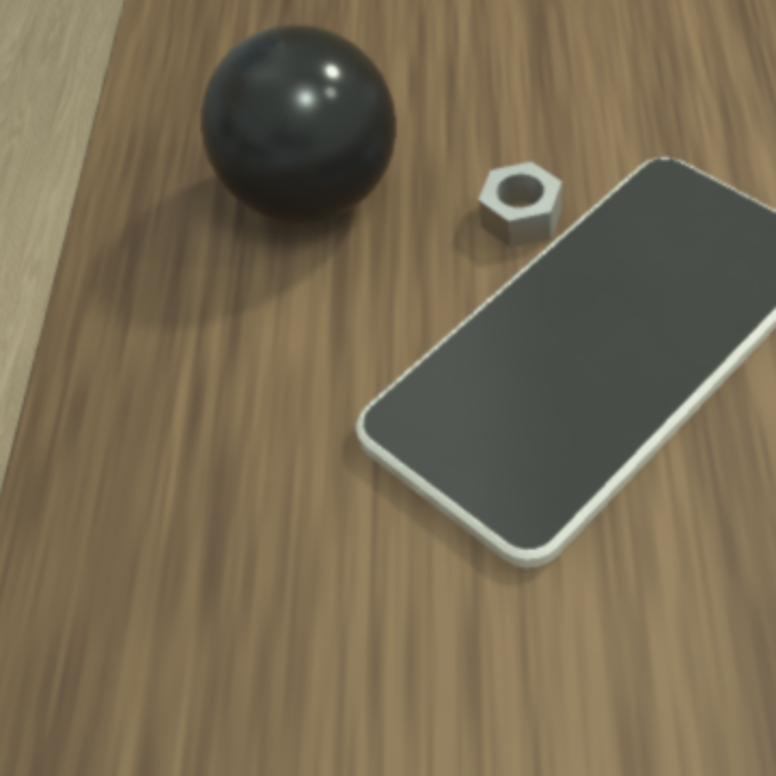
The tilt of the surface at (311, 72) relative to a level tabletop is 25 degrees.
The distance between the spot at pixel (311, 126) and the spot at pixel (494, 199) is 7 centimetres.
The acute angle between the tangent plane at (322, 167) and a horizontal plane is 77 degrees.
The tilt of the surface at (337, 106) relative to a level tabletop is 49 degrees.
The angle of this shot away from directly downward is 38 degrees.
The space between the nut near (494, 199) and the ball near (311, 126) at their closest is 3 centimetres.
